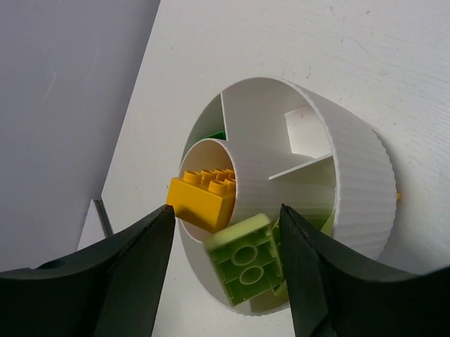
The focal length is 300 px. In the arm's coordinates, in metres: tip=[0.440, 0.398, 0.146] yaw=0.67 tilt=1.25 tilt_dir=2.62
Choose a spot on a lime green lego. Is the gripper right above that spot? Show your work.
Lime green lego: at (243, 252)
Spot straight below the gripper: (226, 212)
Error right in the image: about 0.007 m
Error up in the image: about -0.020 m
Image right, in the arm's axes = (cos(yaw), sin(yaw)) = (cos(0.67), sin(0.67)) = (0.784, 0.621)
Image up, in the arm's axes = (-sin(yaw), cos(yaw)) = (-0.621, 0.784)
Move = error right * image right + error up * image up = 0.007 * (0.784, 0.621) + (-0.020) * (-0.621, 0.784) = (0.018, -0.011) m
Target = tip + move = (0.440, 0.398) + (0.018, -0.011) = (0.458, 0.387) m
Distance to move = sqrt(0.018^2 + (-0.011)^2) = 0.021 m
Lined up (within 0.02 m)? 0.021 >= 0.02, so no
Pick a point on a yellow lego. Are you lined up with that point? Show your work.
Yellow lego: at (203, 197)
Spot straight below the gripper: (226, 212)
Error right in the image: about -0.004 m
Error up in the image: about 0.007 m
Image right, in the arm's axes = (cos(yaw), sin(yaw)) = (cos(0.67), sin(0.67)) = (0.784, 0.621)
Image up, in the arm's axes = (-sin(yaw), cos(yaw)) = (-0.621, 0.784)
Move = error right * image right + error up * image up = -0.004 * (0.784, 0.621) + 0.007 * (-0.621, 0.784) = (-0.007, 0.003) m
Target = tip + move = (0.440, 0.398) + (-0.007, 0.003) = (0.433, 0.401) m
Distance to move = sqrt((-0.007)^2 + 0.003^2) = 0.008 m
Lined up (within 0.02 m)? 0.008 < 0.02, so yes
